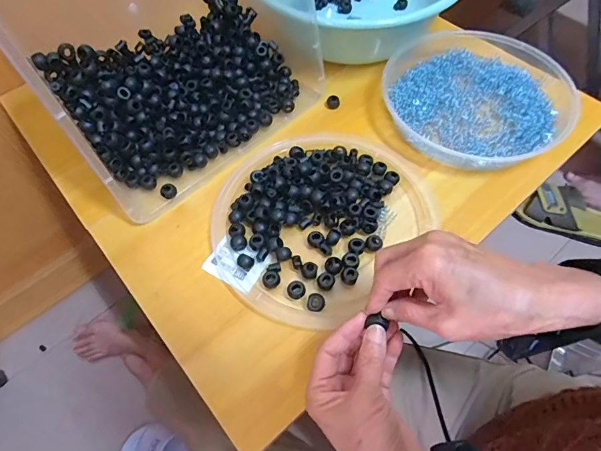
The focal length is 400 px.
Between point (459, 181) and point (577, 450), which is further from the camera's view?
point (459, 181)

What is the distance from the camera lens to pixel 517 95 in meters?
0.516

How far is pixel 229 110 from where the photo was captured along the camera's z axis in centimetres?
50.6

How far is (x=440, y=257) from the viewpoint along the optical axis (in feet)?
0.840

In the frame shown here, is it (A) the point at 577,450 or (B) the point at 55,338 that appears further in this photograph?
(B) the point at 55,338

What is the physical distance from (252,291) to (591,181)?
3.346 ft

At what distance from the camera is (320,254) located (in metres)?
0.429

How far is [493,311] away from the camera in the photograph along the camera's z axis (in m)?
0.247

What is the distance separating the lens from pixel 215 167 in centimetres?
49.2

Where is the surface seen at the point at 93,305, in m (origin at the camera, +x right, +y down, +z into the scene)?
(-0.476, 0.185, 0.927)

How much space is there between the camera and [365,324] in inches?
12.36

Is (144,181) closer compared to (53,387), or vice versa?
(144,181)

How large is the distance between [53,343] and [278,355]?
2.464ft

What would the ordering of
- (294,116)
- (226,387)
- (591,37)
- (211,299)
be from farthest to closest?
(591,37) > (294,116) > (211,299) > (226,387)

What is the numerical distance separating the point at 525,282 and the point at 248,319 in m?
0.245

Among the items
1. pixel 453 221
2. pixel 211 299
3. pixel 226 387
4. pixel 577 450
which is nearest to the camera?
pixel 577 450

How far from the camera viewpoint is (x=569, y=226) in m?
0.957

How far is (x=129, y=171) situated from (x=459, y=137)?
1.306 feet

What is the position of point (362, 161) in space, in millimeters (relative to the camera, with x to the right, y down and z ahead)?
(73, -75, 474)

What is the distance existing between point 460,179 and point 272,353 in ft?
0.959

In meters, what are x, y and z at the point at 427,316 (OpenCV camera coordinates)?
(0.087, 0.062, 0.275)

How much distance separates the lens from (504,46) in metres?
0.554

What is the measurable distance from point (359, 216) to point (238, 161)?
0.166 m
